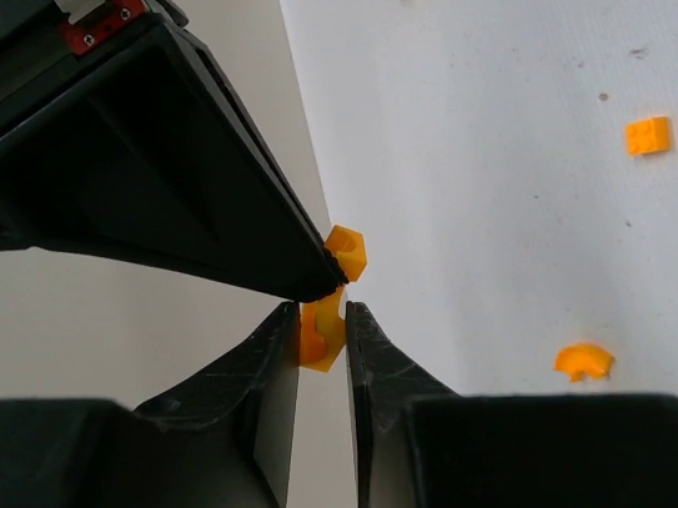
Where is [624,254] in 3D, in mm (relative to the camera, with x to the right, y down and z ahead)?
(158, 0, 268)

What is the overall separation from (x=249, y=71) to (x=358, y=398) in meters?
0.731

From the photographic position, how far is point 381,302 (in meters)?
0.602

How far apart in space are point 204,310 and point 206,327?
2.3cm

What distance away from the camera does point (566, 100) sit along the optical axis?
0.943 ft

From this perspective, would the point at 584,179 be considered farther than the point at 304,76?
No

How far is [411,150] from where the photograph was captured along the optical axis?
1.537 feet

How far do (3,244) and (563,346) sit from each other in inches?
12.42

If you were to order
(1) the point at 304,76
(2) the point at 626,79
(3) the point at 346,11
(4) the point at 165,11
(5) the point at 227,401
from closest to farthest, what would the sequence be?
(5) the point at 227,401, (4) the point at 165,11, (2) the point at 626,79, (3) the point at 346,11, (1) the point at 304,76

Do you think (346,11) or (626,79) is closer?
(626,79)

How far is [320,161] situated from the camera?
2.377 ft

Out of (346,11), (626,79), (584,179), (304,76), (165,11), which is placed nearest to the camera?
(165,11)

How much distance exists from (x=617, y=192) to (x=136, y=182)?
0.248 meters

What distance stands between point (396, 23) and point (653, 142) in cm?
28.8

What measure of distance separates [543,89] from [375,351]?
26.5cm

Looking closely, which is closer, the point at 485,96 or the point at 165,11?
the point at 165,11

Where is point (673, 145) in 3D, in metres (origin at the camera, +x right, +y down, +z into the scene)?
(0.161, -0.052, 0.233)

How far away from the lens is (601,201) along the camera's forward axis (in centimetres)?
27.7

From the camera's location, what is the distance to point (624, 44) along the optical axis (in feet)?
0.812

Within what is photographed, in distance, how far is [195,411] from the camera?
2.69 inches

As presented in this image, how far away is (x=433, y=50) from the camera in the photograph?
40.4cm

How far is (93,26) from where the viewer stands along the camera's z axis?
0.110 meters

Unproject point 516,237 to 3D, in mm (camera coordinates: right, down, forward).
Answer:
(127, -12, 351)
